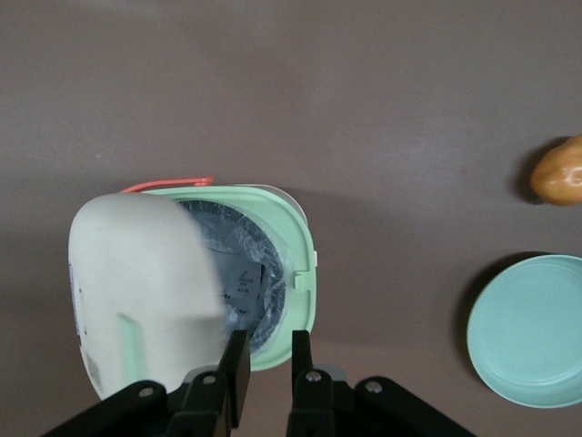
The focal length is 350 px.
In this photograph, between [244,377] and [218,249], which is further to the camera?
[218,249]

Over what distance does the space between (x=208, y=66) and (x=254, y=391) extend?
426 millimetres

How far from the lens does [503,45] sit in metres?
0.411

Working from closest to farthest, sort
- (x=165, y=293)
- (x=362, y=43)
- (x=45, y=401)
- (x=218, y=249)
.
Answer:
(x=165, y=293), (x=218, y=249), (x=362, y=43), (x=45, y=401)

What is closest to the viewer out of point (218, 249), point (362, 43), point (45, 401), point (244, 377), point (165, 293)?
point (244, 377)

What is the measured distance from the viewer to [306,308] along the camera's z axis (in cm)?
28.9

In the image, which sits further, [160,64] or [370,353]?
[370,353]

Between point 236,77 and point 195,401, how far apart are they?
0.399 m

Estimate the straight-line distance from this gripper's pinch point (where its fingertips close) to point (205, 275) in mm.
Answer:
48

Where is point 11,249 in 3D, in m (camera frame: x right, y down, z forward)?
(-0.378, 0.041, 0.462)

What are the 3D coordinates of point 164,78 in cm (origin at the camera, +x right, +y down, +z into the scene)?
(-16.1, -17.2, 42.7)

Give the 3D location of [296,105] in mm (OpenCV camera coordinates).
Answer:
(2, -139, 427)

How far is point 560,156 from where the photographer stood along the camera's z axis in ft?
1.262

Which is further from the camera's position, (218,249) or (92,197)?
(92,197)

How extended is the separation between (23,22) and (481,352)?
2.304 feet

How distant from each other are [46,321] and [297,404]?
51.9 cm

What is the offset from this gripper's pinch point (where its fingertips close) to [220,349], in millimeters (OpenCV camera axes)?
(-29, 14, 26)

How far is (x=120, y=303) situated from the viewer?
0.179 meters

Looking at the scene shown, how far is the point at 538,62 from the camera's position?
0.412 metres

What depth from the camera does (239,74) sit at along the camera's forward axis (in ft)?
1.391

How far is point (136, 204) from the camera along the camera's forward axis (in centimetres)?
18.6

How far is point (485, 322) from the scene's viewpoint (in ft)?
1.447

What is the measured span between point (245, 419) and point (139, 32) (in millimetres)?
522

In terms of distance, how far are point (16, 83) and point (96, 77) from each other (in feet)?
0.335

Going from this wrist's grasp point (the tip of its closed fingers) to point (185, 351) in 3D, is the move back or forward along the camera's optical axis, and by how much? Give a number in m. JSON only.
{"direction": "forward", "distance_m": 0.020}

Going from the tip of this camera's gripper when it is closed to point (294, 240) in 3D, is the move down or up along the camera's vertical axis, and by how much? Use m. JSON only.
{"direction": "up", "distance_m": 0.036}

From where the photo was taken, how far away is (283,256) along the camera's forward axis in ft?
0.887
